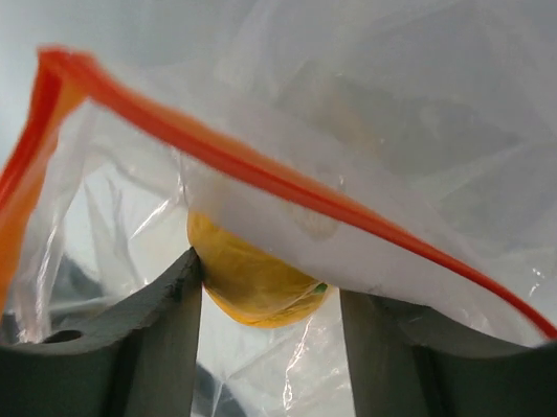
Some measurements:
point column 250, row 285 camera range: 0.120 m
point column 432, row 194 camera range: 0.150 m
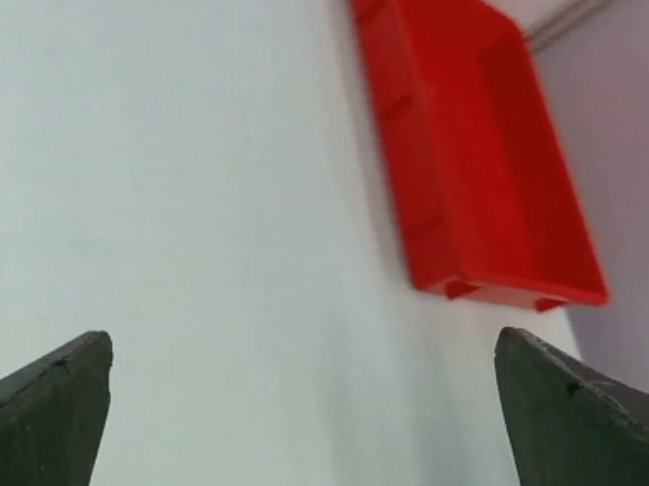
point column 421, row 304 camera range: 0.655 m
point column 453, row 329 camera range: 0.674 m
